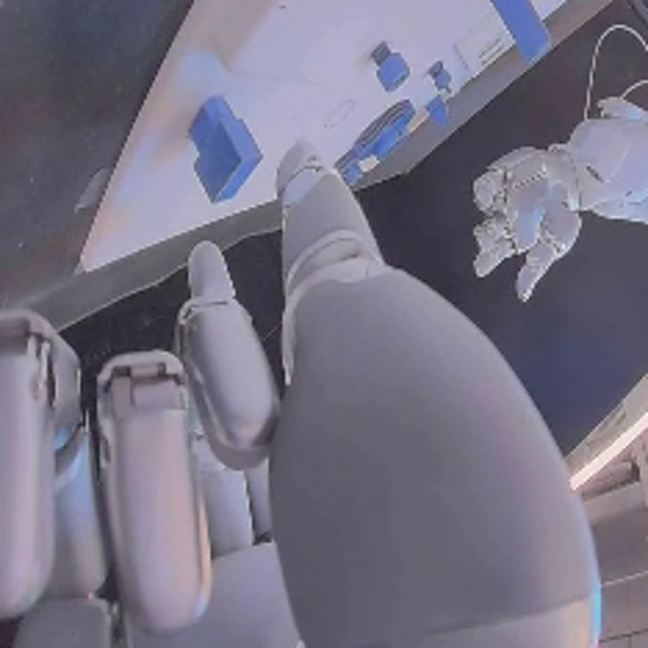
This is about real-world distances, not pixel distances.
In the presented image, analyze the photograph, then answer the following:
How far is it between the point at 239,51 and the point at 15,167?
0.073 m

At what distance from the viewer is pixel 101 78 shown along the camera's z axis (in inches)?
3.32

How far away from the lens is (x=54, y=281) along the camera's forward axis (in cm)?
15.4

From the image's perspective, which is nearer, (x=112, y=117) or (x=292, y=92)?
(x=112, y=117)

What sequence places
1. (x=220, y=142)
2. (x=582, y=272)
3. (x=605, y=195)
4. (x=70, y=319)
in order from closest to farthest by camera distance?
(x=220, y=142)
(x=70, y=319)
(x=605, y=195)
(x=582, y=272)

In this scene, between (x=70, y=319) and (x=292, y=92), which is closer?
(x=292, y=92)

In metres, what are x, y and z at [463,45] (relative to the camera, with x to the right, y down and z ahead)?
(0.105, -0.166, 0.237)

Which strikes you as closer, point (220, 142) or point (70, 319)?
point (220, 142)

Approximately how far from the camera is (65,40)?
0.066 m

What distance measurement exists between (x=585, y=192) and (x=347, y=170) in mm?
248

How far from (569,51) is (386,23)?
84.0 cm

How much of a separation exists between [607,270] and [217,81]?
1471 millimetres

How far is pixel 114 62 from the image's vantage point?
0.083 meters

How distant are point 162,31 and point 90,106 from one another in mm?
28

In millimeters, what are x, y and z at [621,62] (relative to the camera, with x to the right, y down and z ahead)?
(657, -457, 587)

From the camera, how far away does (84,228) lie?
141 millimetres

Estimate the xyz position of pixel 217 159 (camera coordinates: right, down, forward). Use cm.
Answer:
(-3.7, -4.6, 12.2)

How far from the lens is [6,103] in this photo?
6.6 cm

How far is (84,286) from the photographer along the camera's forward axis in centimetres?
18.6

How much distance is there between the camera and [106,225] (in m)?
0.144

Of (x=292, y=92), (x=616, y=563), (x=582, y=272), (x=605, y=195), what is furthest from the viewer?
(x=616, y=563)

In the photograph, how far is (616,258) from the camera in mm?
1110

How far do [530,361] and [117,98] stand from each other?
4.598 feet
